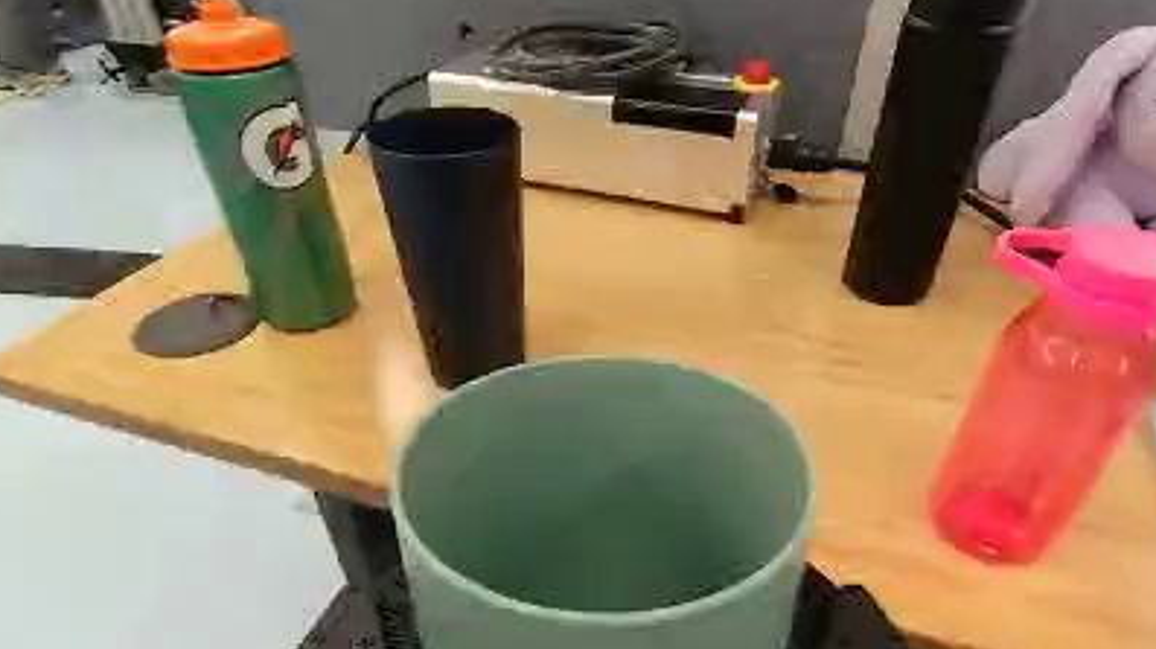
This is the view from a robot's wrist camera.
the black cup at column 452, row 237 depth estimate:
38.4 centimeters
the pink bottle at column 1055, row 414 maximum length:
16.8 centimeters
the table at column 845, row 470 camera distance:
41.4 centimeters
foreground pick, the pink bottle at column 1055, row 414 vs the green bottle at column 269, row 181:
The pink bottle
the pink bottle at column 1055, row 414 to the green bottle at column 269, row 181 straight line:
45.7 centimeters
